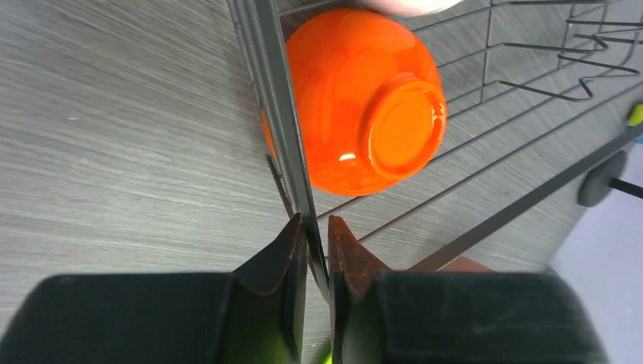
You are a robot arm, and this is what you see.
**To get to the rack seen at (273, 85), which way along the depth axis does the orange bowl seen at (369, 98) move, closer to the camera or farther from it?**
closer

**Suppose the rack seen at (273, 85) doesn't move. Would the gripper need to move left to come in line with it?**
Yep

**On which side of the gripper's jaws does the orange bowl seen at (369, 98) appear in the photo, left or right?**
right

